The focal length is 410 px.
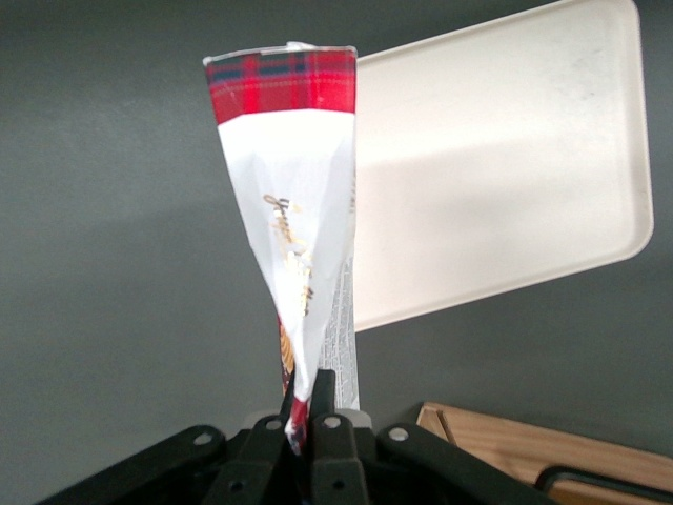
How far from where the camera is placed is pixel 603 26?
38.3 cm

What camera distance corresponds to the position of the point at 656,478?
0.471 m

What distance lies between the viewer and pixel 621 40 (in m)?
0.385

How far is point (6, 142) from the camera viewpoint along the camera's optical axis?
39.3cm

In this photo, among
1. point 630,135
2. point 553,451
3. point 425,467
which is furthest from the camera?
point 553,451

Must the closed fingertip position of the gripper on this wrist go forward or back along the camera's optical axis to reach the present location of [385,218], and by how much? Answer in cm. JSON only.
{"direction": "forward", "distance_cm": 26.0}

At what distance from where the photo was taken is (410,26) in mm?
379

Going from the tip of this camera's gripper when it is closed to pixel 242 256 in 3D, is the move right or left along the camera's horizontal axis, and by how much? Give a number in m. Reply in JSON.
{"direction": "left", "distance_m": 0.090}

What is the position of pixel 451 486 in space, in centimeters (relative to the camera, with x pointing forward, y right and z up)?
(8.9, 2.5, -5.0)

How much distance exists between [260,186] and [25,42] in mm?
404

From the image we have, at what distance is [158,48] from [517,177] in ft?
1.218

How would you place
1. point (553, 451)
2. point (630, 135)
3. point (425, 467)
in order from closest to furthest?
1. point (425, 467)
2. point (630, 135)
3. point (553, 451)

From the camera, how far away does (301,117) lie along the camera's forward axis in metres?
0.120

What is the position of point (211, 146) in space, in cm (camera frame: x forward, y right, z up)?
(40.1, -12.6, 11.0)

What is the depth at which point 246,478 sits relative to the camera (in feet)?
0.286

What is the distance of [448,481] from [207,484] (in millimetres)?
62

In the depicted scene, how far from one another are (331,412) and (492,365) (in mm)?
390

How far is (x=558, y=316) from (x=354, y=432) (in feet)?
1.365

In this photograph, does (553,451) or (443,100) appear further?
(553,451)

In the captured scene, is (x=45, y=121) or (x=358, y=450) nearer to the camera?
(x=358, y=450)

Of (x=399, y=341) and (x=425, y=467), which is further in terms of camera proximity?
(x=399, y=341)

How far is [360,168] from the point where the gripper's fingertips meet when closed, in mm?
286

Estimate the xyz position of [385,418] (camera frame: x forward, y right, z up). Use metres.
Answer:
(0.483, 0.054, -0.190)

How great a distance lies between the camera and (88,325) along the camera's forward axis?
17.43 inches

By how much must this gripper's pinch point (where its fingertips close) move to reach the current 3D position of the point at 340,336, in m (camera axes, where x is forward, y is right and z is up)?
(0.002, 0.012, 0.021)

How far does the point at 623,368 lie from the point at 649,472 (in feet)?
0.404

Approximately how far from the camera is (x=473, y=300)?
44.9 centimetres
